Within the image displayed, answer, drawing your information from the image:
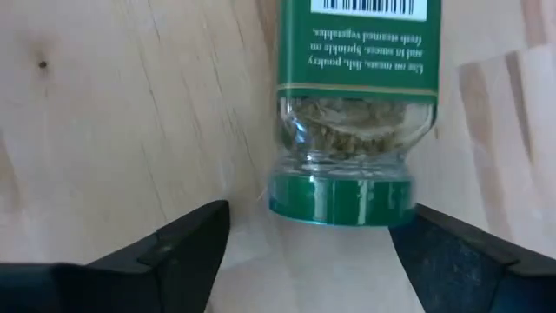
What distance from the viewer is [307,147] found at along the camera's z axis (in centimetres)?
7.9

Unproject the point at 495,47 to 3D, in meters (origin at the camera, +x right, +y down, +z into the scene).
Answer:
(0.087, -0.045, 0.112)

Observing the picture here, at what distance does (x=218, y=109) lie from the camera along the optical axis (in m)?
0.10

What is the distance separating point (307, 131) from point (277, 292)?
66 mm

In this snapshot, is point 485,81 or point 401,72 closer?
point 401,72

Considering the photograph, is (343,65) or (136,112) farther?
(136,112)

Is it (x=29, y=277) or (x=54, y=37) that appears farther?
(x=54, y=37)

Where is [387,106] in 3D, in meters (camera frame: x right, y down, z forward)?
(0.030, -0.015, 0.078)

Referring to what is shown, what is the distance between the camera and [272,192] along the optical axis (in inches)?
3.21

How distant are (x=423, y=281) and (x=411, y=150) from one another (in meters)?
0.05

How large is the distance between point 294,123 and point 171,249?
0.146ft

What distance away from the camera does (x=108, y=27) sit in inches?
3.76

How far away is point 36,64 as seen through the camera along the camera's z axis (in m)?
0.09

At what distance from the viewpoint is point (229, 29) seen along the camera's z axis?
3.94 inches

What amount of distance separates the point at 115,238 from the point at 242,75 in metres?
0.07

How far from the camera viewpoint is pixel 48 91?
0.09 meters

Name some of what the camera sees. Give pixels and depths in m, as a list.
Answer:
- green lid [338,196]: 0.071 m

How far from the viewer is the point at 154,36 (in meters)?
0.10
